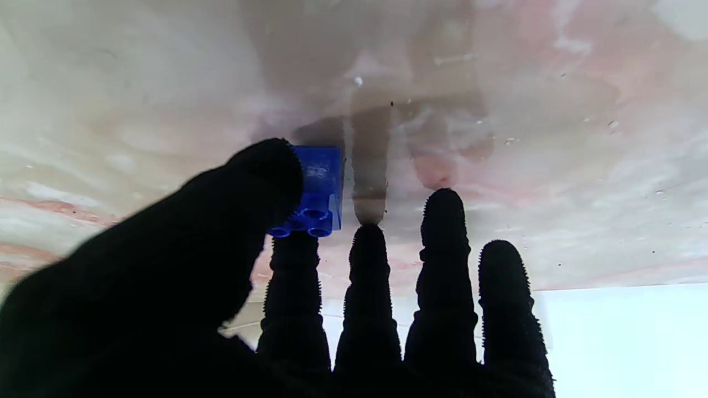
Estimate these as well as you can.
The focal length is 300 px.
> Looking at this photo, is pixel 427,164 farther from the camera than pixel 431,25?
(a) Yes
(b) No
a
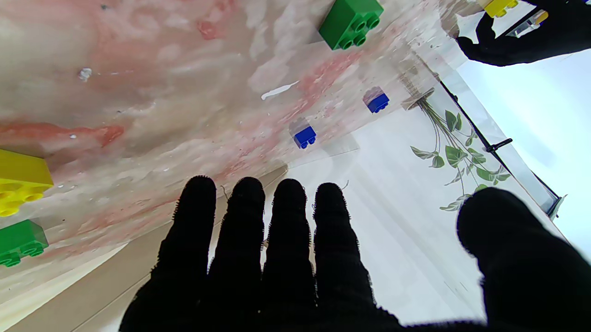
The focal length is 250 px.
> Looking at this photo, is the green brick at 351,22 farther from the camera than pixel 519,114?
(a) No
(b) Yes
a
